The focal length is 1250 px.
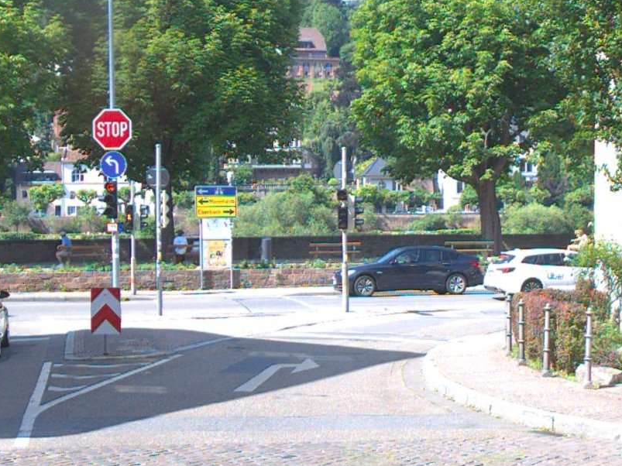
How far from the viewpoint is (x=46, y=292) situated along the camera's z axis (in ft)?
142

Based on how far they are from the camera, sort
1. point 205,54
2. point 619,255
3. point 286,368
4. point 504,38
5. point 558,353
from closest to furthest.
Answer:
point 558,353 < point 286,368 < point 619,255 < point 205,54 < point 504,38

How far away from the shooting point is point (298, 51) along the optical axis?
5119cm

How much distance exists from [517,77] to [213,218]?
1595 cm

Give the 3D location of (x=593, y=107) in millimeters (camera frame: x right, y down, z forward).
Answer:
(3907, -1649, 17337)

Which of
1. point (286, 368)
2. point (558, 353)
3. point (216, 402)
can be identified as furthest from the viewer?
point (286, 368)

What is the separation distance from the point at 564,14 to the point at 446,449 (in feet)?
29.1

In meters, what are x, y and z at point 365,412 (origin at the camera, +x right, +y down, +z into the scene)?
(0.57, 1.81, 13.11)

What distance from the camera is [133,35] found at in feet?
155

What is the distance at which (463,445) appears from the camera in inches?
420

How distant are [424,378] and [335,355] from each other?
12.4ft

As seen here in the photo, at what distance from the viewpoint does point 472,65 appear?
176 feet

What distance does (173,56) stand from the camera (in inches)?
1807

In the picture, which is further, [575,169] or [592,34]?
[575,169]

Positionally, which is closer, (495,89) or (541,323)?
(541,323)

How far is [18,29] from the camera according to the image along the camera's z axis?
44.6 m

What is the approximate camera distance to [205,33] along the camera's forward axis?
47359 mm

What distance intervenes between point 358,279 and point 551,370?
24317 mm

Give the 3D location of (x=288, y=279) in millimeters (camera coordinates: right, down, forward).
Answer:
(-833, 1622, 45854)

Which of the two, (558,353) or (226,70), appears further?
(226,70)

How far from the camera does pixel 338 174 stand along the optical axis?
3283 cm

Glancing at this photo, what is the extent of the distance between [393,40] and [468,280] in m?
15.0

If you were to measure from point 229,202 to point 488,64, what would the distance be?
13088mm
